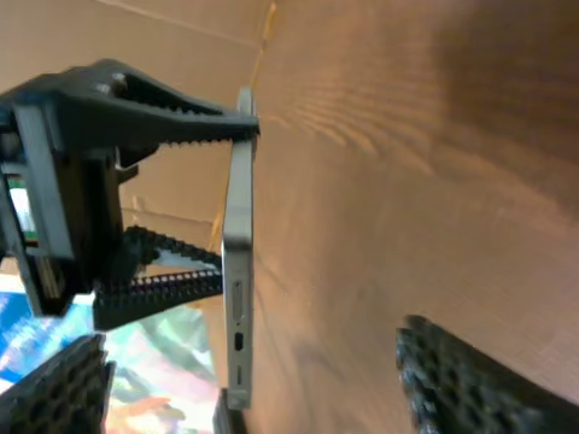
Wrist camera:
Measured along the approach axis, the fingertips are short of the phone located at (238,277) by 2 centimetres.
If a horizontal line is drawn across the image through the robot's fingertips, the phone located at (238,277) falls above it.
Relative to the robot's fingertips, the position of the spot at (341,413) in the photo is lower.
